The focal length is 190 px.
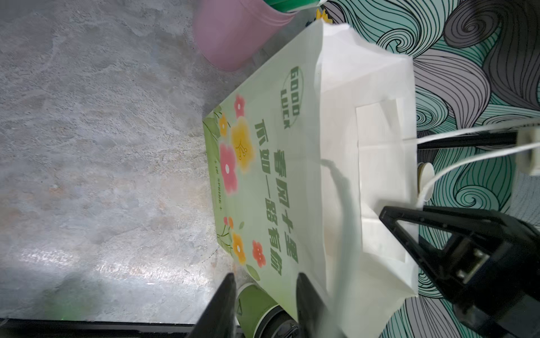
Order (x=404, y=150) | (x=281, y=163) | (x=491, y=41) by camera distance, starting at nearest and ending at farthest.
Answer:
(x=281, y=163), (x=404, y=150), (x=491, y=41)

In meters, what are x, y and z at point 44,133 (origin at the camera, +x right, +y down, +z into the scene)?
(-0.263, -0.045, 0.224)

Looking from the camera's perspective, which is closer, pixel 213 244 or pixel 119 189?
pixel 119 189

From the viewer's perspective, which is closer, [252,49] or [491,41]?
[252,49]

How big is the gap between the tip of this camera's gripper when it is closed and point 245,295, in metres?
0.310

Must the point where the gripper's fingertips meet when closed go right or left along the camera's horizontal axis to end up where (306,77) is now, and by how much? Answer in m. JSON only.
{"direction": "right", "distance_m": 0.024}

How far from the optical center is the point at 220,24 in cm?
25.4

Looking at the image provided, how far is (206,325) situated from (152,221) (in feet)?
0.901

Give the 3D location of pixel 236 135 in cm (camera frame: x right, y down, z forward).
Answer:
(-3.1, -3.8, 20.1)

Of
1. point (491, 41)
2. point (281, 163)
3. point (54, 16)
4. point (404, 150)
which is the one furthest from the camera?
point (491, 41)

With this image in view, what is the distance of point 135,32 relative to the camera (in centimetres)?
26.9

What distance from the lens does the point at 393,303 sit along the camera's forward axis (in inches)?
7.81

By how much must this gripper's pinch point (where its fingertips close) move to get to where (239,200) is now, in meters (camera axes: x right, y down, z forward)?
(-0.030, -0.023, 0.122)

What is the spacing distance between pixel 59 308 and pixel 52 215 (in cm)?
11.1

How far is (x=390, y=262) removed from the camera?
20.1cm

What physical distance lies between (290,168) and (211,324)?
88 mm

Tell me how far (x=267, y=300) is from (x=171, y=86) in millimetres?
361

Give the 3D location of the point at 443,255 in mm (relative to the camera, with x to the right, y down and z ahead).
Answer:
(154, 65, 163)

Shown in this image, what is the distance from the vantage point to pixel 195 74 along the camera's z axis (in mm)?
315

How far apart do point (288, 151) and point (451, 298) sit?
169 millimetres

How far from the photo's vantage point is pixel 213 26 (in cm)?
26.3

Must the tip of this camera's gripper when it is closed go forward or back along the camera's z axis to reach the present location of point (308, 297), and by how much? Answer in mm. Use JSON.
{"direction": "back", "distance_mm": 17}

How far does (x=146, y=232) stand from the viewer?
28.5 cm

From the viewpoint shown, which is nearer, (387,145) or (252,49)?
(387,145)

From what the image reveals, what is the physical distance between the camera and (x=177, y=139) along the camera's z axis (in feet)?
0.999

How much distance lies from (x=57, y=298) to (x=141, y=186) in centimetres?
15.5

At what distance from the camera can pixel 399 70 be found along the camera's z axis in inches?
6.79
